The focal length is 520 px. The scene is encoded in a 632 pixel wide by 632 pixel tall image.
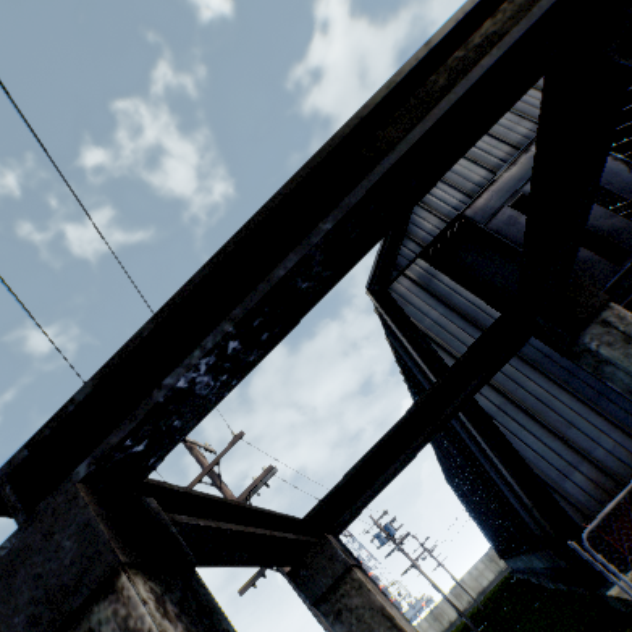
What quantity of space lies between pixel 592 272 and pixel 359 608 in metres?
17.0

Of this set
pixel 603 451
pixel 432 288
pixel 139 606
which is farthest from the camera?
pixel 432 288

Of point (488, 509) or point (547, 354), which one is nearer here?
point (547, 354)

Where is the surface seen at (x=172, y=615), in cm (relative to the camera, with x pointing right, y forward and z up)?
(-30, 102, -62)

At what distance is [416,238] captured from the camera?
19744mm

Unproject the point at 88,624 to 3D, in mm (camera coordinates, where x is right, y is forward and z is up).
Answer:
(-463, 981, -627)

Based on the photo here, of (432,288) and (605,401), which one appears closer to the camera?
(605,401)

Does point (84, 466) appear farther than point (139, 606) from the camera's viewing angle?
Yes

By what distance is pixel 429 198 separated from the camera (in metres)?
20.3

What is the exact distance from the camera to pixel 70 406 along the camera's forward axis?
122 cm

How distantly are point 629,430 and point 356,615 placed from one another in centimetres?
1515

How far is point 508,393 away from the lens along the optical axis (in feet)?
53.9

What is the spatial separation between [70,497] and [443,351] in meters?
17.2

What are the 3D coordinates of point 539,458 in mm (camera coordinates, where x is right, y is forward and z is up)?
(6516, 15382, -4215)

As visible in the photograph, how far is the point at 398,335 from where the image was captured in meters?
17.9

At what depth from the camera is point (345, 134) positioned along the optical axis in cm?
133

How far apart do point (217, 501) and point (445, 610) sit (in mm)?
79563

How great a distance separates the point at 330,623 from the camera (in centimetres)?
276

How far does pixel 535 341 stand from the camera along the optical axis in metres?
16.9

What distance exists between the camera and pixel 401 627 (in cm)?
267

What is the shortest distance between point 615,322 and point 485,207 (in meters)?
17.2

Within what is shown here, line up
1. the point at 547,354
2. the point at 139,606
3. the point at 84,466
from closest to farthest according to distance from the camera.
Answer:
1. the point at 139,606
2. the point at 84,466
3. the point at 547,354

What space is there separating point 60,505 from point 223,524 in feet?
2.99
